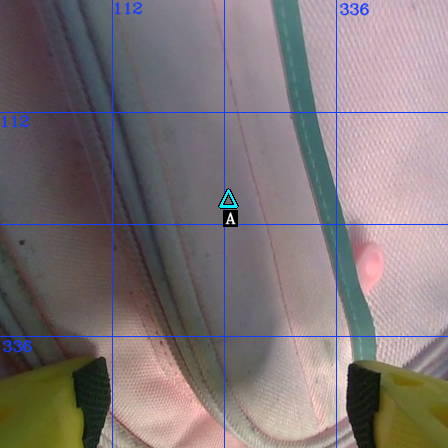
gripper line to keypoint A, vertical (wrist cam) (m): up: 0.040
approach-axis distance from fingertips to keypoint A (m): 0.016
